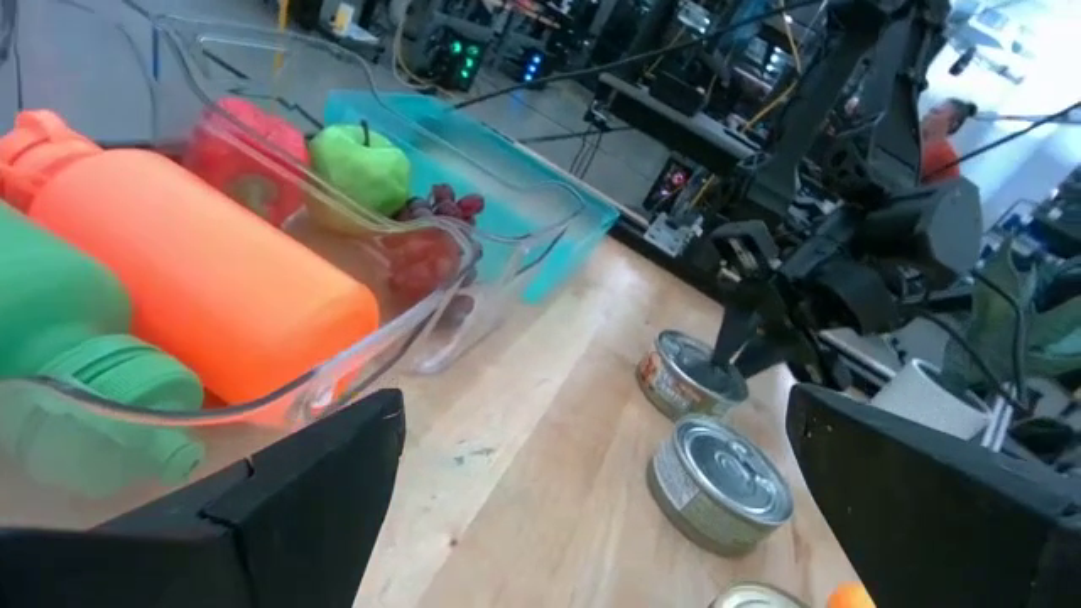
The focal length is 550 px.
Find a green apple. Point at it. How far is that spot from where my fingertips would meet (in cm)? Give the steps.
Where the fingertips would meet: pixel (595, 406), depth ≈ 11.0 cm
Green apple: pixel (358, 161), depth ≈ 37.8 cm
Forward = object depth − fingertip depth = 37.8 − 11.0 = 26.8 cm
Right of the fingertips ≈ -13.9 cm
Down from the fingertips ≈ -12.2 cm
Straight-line distance = √(forward² + right² + down²) = √(26.8² + (-13.9)² + (-12.2)²) = 32.6 cm
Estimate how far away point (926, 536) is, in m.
0.072
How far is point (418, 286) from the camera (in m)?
0.283
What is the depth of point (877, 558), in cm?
8.2
